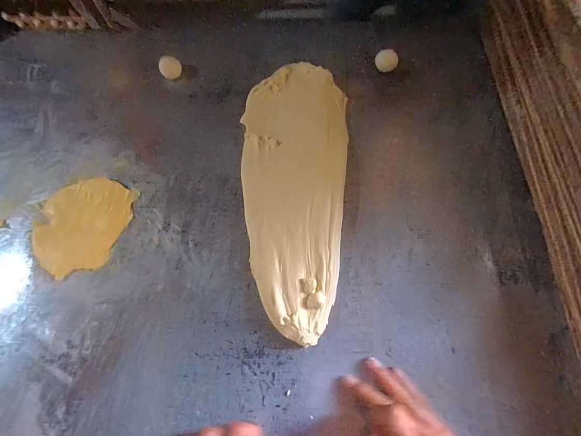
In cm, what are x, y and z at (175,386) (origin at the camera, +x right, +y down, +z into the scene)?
(-12.5, 18.3, 31.8)

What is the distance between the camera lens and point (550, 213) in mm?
355

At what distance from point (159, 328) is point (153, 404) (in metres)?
0.076

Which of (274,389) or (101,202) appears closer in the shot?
(274,389)

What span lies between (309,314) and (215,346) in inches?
4.42

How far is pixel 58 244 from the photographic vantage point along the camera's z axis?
13.99 inches

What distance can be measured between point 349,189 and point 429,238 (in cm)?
11.6

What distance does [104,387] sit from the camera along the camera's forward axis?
0.318 metres

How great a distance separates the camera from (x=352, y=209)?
37.9 centimetres

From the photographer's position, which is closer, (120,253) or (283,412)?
(283,412)

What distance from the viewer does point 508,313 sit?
34.1cm

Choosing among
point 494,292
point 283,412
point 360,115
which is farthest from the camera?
point 360,115

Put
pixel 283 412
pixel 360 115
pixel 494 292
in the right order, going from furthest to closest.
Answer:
pixel 360 115 > pixel 494 292 > pixel 283 412

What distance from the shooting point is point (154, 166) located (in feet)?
1.309

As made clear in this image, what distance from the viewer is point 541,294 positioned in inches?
13.52

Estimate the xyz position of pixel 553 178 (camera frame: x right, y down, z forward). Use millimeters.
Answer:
(313, -47, 349)

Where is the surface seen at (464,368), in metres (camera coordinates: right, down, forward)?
(0.192, 0.167, 0.323)

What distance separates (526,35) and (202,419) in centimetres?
59.5

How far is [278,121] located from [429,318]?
30.9 centimetres

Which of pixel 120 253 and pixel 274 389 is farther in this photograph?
pixel 120 253

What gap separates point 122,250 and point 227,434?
0.240 metres

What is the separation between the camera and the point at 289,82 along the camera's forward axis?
418 millimetres

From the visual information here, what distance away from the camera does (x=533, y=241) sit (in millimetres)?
358
